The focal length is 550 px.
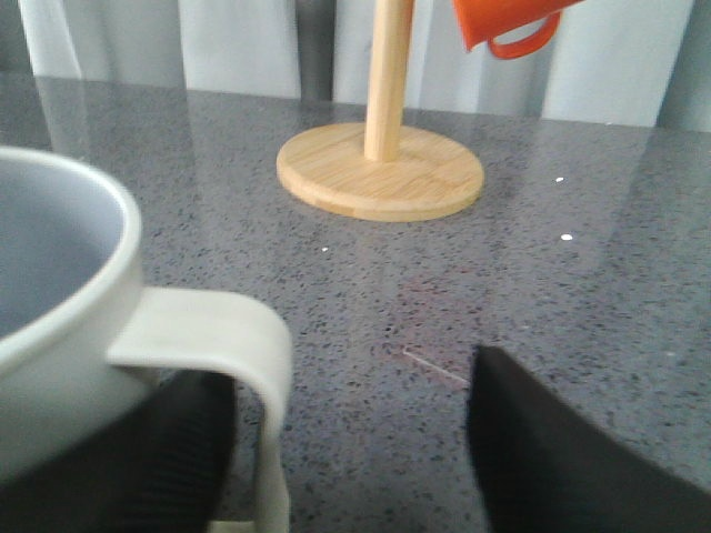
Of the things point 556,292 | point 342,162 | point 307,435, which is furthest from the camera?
point 342,162

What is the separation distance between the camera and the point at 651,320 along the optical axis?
0.242 m

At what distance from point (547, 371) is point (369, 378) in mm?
69

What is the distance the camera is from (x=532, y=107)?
484 millimetres

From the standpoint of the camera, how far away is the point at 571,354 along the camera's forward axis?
0.219 m

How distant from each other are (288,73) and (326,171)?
187 millimetres

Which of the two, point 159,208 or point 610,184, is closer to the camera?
point 159,208

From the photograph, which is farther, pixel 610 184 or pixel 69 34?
pixel 69 34

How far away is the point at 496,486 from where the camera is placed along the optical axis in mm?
108

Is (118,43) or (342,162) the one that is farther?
(118,43)

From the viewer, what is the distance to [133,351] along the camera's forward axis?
3.21 inches

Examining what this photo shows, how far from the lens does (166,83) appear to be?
0.507 meters

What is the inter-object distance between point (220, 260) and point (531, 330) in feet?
0.473

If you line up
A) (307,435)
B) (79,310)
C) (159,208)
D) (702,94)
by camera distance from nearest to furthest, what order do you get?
1. (79,310)
2. (307,435)
3. (159,208)
4. (702,94)

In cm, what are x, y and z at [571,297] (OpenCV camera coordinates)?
(10.1, 2.0, 25.3)

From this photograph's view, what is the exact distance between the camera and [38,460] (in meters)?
0.073

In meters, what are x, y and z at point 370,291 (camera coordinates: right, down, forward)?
(0.009, 0.017, 0.247)

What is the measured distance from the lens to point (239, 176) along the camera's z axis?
34.2cm

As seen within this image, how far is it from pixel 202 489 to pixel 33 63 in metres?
0.515

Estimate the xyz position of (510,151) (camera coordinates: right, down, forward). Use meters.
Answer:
(0.117, -0.075, 0.405)

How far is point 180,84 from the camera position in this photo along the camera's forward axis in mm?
504

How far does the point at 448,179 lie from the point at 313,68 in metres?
0.224

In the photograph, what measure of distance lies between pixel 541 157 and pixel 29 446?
1.258 feet
